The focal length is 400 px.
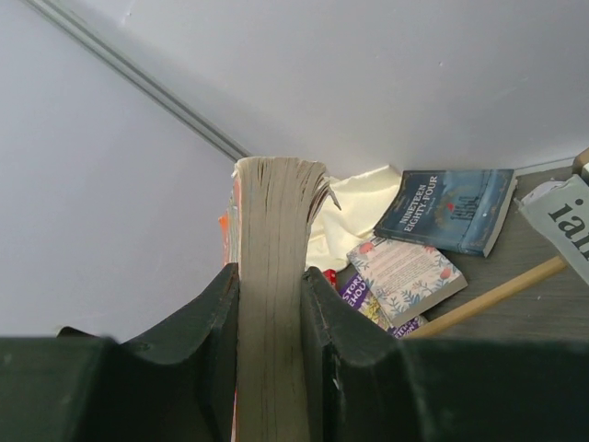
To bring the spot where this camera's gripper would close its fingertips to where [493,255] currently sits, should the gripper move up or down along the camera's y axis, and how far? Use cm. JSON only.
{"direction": "down", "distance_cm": 3.2}

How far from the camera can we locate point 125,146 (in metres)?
0.76

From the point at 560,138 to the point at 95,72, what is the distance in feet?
2.63

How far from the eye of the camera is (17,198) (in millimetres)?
639

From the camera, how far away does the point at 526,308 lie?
53.3 cm

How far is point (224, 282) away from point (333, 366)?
6.3cm

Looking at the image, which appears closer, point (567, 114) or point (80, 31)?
point (567, 114)

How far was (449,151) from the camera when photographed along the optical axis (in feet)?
2.30

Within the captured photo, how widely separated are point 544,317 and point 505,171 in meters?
0.23

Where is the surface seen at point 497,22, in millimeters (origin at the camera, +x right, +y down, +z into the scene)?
(243, -238, 485)

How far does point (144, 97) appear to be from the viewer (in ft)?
2.63

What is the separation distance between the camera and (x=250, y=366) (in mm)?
125

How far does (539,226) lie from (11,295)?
28.31 inches

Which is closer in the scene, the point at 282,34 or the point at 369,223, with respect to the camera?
the point at 282,34

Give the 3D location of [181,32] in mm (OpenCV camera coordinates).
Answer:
(-193, -321, 672)

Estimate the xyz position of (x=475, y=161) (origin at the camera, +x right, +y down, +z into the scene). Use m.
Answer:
(0.312, -0.102, 0.699)

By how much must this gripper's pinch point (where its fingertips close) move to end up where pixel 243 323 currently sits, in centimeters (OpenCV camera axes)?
(-0.8, 1.3, -2.1)

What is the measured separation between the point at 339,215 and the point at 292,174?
2.363 ft

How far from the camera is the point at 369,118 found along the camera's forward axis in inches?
27.50

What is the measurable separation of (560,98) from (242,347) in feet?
1.96

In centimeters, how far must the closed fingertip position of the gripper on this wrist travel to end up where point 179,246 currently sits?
69.8

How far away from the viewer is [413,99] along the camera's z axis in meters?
0.63

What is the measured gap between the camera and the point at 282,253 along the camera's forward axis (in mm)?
134

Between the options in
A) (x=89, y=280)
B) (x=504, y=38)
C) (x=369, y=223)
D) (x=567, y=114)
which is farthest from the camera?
(x=369, y=223)

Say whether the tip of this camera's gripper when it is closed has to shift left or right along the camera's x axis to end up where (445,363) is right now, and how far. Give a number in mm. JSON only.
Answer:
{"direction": "right", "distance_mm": 21}

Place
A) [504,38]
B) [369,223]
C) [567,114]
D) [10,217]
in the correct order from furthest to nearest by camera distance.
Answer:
[369,223], [10,217], [567,114], [504,38]

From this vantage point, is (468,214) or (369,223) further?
(369,223)
